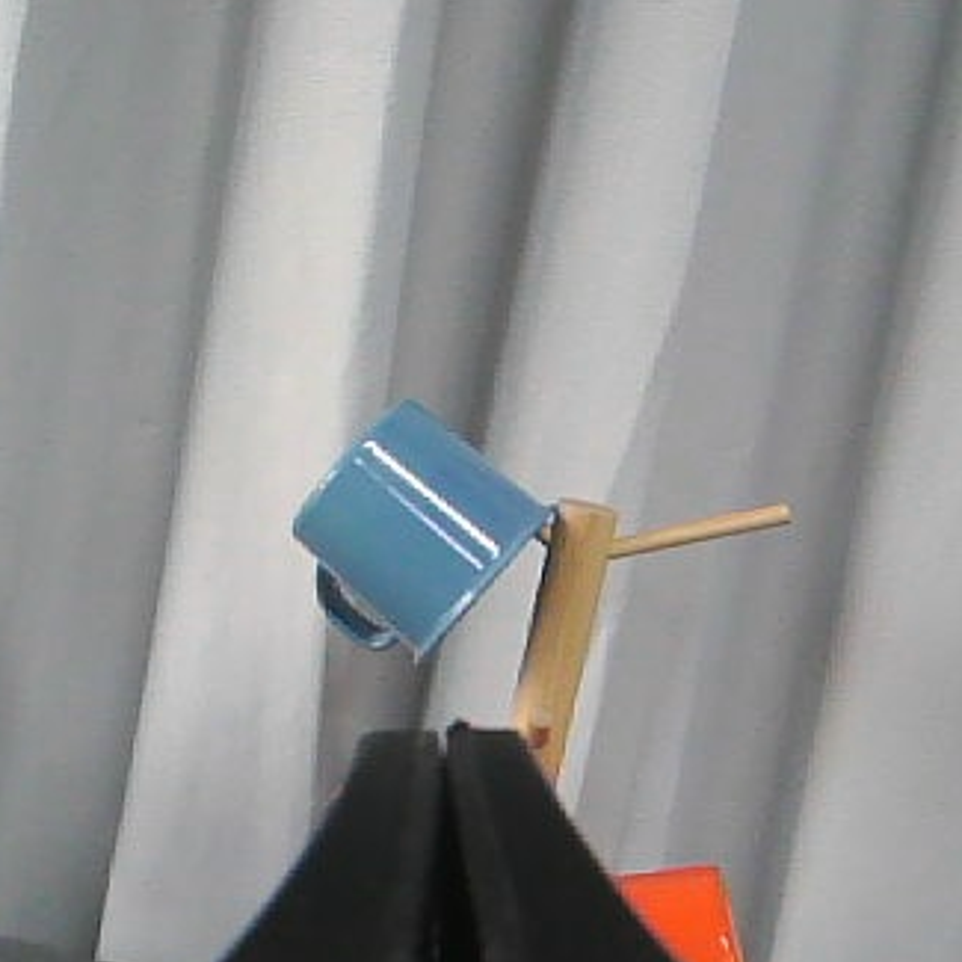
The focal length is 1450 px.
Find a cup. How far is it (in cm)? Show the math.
Position in the image: (409, 525)
Endpoints: (336, 467), (475, 596)
Apparent size = √((475 - 336)² + (596 - 467)²) = 190 px
Actual size ≈ 6.6 cm
Depth = focal length · actual size / apparent size = 1450 · 6.6 / 190 = 50.4 cm
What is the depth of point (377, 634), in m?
0.54
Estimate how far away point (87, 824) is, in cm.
71.8
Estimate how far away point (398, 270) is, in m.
0.64
